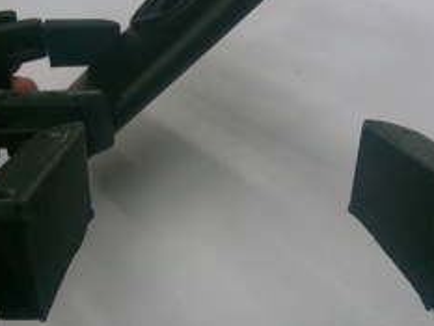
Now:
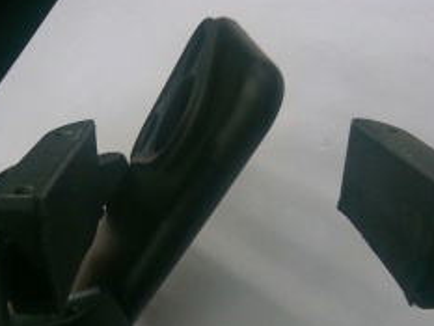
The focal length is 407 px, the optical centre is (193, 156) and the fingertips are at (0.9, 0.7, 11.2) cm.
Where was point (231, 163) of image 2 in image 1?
[227, 20]
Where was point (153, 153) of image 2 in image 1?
[158, 12]
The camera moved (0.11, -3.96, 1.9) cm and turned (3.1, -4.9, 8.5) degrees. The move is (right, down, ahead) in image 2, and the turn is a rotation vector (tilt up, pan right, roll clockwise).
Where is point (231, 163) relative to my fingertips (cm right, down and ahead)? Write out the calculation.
Same point in image 1: (227, 20)
Lens distortion: small
Without the rotation = (227, 20) rotated by (-3.1, 4.9, -8.5) degrees = (243, 37)
Parallax in y = 37 - 163 = -126 px
Pixels from centre = 37 - 156 = -119 px
Depth = (focal length · move down - pixels from centre · move ahead) / parallax = (407 · (-3.96) - (-119) · 1.9) / (-126) = (-1611.72 - (-226.1)) / (-126) = -1385.62 / (-126) = 11.0 cm
Right of the camera = (x - centre x) · depth / focal length = (231 - 193) · 11.0 / 407 = 1.0 cm
Down from the camera = (y - centre y) · depth / focal length = (163 - 156) · 11.0 / 407 = 0.2 cm
From the fingertips = (right, down, depth) - fingertips = (1.0, 0.2, 11.0) - (0.9, 0.7, 11.2) = (0.1, -0.5, -0.2) cm
Between the fingers? yes
